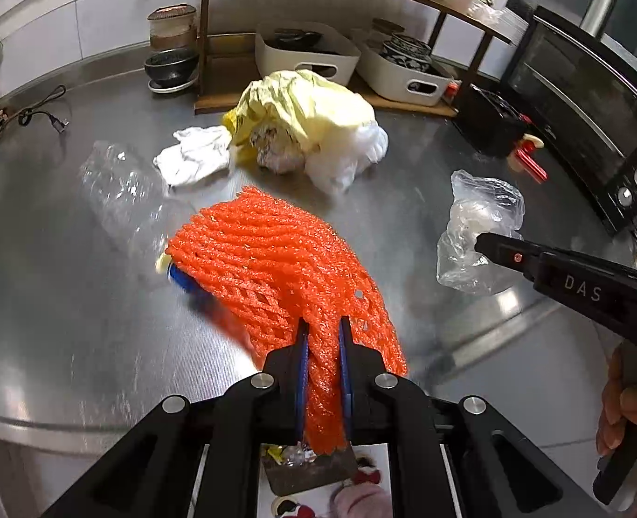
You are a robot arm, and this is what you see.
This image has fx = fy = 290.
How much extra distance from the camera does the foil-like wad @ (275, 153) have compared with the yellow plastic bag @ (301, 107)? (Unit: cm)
6.1 centimetres
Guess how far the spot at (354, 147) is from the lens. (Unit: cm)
24.7 centimetres
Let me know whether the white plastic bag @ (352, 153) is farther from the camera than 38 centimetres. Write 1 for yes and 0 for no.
0
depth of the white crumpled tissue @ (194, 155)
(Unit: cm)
24.3 centimetres
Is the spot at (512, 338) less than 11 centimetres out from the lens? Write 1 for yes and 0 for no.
0
